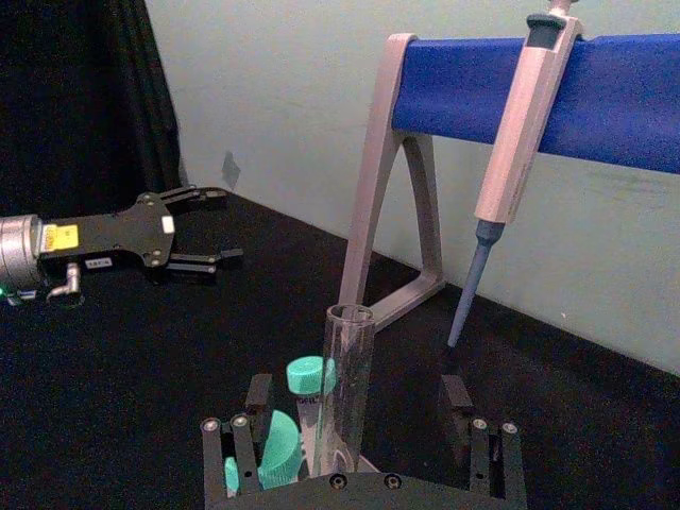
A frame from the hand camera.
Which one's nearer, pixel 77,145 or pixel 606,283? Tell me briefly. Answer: Of pixel 77,145 and pixel 606,283, the lower depth value goes to pixel 606,283.
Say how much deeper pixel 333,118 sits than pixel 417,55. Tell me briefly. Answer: The difference in camera distance, pixel 333,118 minus pixel 417,55, is 24.5 cm.
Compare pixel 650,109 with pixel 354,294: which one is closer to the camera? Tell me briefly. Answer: Of the two, pixel 650,109 and pixel 354,294, the one nearest the camera is pixel 650,109.
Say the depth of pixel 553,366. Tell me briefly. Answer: Relative to the camera, pixel 553,366 sits at a depth of 37.6 cm.
